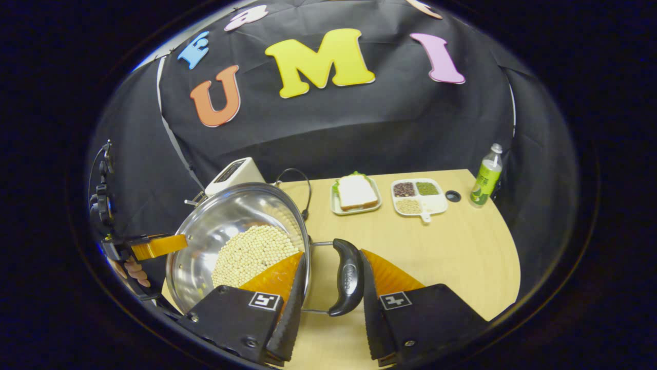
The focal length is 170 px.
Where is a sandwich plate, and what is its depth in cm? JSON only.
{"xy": [355, 194], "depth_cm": 48.2}
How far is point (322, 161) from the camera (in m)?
0.710
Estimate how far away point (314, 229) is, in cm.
44.8
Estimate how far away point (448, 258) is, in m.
0.271
